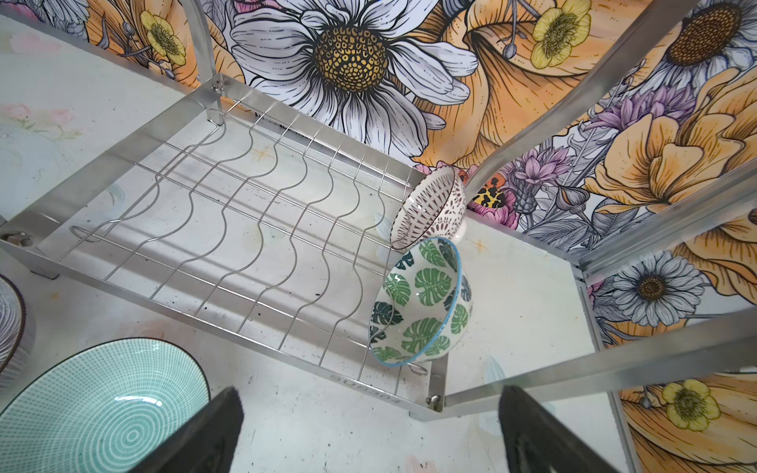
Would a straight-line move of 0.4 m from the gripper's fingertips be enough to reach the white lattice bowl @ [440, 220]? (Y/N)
Y

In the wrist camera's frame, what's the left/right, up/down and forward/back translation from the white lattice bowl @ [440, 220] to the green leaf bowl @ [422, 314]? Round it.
left by 0.02 m / down by 0.09 m / forward by 0.01 m

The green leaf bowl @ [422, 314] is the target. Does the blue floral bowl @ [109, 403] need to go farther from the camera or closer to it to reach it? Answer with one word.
farther

